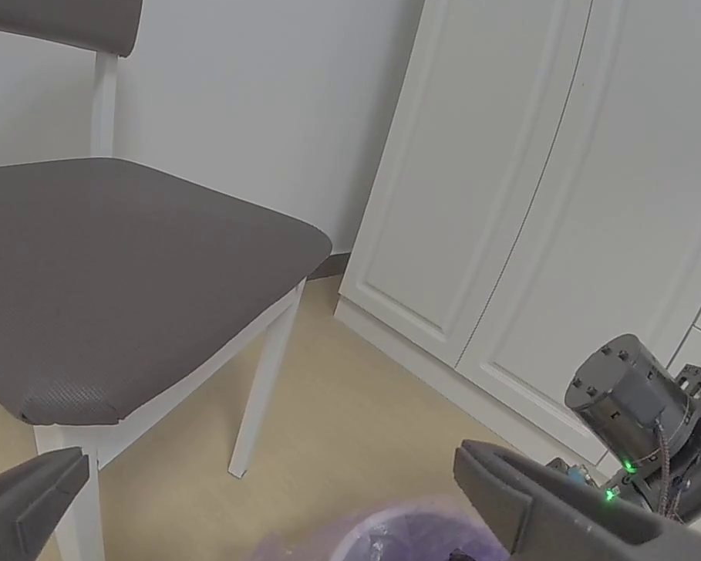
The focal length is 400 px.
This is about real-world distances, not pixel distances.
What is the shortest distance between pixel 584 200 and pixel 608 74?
25.3cm

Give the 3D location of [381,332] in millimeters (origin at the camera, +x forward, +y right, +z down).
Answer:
(1124, 87, 145)

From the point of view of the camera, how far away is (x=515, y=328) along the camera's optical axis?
89.1 centimetres

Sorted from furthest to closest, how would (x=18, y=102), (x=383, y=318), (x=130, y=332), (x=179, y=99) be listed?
1. (x=383, y=318)
2. (x=179, y=99)
3. (x=18, y=102)
4. (x=130, y=332)

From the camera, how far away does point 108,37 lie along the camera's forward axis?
1.362 ft

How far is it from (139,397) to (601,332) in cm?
87.2

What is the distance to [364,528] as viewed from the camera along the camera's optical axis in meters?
0.348

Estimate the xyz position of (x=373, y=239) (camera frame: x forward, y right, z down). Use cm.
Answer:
(108.6, 6.4, -10.9)

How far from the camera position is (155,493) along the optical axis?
519mm

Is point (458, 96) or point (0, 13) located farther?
point (458, 96)

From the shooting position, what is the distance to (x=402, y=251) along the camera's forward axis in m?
1.036

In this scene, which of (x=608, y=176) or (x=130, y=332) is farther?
(x=608, y=176)

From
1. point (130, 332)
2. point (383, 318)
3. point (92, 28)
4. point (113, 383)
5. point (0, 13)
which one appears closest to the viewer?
point (113, 383)

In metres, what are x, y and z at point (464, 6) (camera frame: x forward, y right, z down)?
(0.820, 0.294, -0.625)

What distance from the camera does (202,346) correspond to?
21.8 centimetres

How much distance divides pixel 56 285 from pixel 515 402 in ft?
3.082

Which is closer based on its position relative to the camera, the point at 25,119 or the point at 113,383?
the point at 113,383

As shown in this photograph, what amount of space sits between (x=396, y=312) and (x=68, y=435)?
0.947 metres

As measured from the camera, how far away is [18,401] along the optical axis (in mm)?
134

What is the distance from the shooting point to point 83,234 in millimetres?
268

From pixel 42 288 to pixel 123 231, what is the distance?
0.112 meters

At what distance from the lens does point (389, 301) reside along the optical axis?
1.080 metres

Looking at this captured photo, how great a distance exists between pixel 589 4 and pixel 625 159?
12.59 inches
